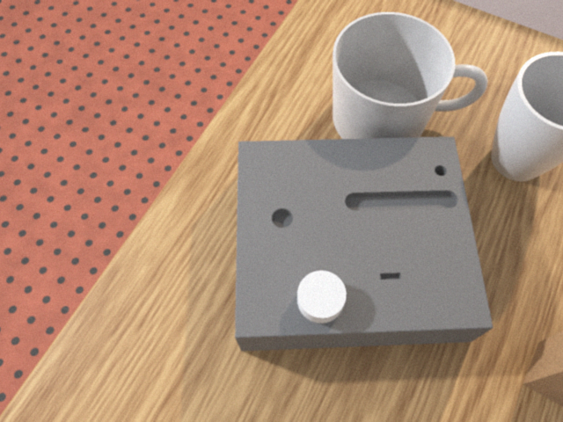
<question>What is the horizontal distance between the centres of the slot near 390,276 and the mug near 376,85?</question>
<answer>171mm</answer>
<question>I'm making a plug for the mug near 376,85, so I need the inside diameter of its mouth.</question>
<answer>93mm</answer>
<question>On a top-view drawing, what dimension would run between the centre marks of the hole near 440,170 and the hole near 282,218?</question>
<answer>129mm</answer>
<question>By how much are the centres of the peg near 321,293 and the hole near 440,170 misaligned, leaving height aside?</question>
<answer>140mm</answer>
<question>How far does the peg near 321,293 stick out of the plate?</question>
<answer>15mm</answer>
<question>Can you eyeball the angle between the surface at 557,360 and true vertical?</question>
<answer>0°</answer>
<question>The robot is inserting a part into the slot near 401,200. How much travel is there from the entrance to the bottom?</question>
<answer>8mm</answer>
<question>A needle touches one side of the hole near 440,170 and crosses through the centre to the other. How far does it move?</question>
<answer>10mm</answer>
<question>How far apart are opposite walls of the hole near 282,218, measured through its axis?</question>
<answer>16mm</answer>
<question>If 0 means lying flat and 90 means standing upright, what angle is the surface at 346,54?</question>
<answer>86°</answer>
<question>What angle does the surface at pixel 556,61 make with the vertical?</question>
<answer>1°</answer>
